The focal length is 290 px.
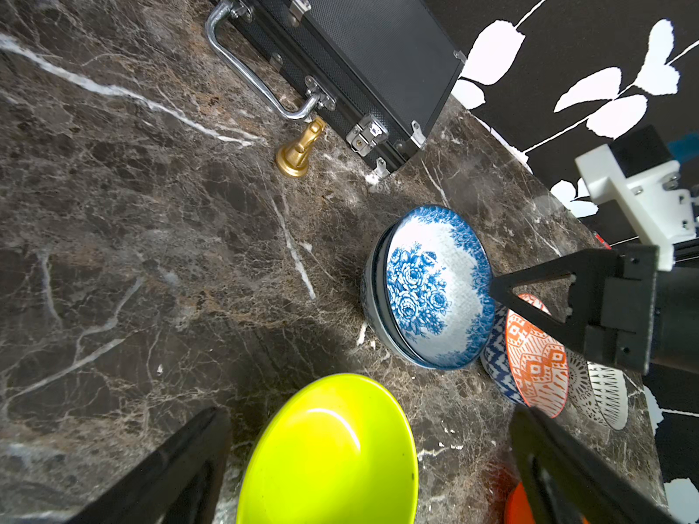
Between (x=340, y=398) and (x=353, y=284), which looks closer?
(x=340, y=398)

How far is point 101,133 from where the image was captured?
199 mm

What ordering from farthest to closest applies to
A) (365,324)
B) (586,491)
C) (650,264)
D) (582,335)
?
(365,324), (582,335), (650,264), (586,491)

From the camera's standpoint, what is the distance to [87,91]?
20.0 cm

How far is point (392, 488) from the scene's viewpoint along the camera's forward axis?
0.650 feet

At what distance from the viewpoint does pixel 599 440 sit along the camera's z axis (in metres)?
0.42

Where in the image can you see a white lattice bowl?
[603,394]

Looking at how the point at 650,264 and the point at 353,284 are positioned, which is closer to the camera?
the point at 650,264

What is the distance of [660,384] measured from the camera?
61.3cm

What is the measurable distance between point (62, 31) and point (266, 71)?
0.14 meters

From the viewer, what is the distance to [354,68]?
0.25 m

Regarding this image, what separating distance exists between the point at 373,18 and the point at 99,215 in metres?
0.28

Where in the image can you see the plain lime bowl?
(330, 457)

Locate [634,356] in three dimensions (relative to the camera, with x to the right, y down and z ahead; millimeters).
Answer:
(150, 46, 145)

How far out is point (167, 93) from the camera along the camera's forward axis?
8.92 inches

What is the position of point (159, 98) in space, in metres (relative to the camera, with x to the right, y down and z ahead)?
(-0.138, -0.113, 0.223)

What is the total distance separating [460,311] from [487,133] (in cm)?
36.7

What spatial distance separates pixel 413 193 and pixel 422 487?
27.5 centimetres

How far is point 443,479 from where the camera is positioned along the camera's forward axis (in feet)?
0.87
